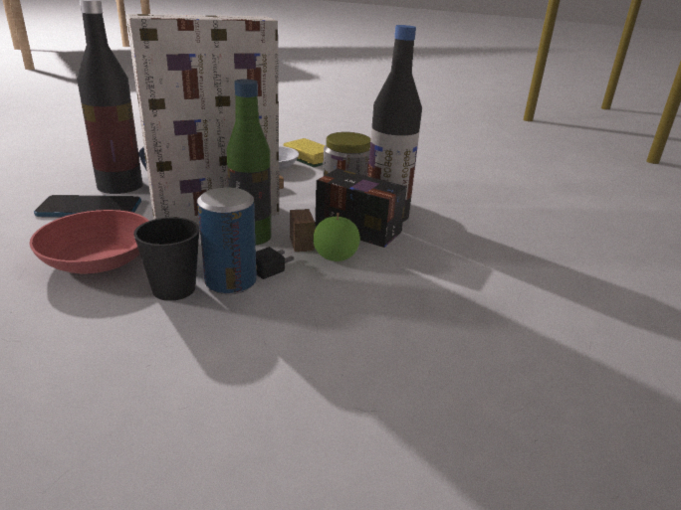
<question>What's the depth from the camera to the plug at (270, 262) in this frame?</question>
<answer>70.3 centimetres.</answer>
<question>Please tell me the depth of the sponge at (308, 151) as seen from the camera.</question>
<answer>108.5 centimetres.</answer>
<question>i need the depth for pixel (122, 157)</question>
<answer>90.0 centimetres.</answer>
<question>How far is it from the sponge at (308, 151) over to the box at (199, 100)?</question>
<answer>36.4 centimetres.</answer>
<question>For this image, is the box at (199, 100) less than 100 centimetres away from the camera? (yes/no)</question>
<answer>Yes.</answer>
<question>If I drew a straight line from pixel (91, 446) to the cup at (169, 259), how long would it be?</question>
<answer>22.3 centimetres.</answer>
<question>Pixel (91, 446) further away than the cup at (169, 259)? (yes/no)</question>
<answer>No.</answer>
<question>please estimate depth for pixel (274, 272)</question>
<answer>71.4 centimetres.</answer>
